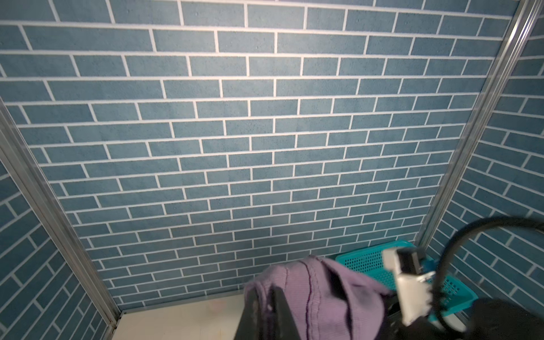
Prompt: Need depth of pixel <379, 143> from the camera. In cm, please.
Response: Estimated at 58.0 centimetres.

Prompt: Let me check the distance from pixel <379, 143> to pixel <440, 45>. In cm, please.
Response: Around 25.5 centimetres.

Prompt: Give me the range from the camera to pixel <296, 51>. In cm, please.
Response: Roughly 42.6 centimetres from the viewpoint.

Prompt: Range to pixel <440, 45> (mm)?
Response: It's about 485 millimetres away.

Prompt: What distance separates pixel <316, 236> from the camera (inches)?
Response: It's roughly 27.7 inches from the lens.

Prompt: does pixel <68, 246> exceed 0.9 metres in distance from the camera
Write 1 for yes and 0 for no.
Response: 0

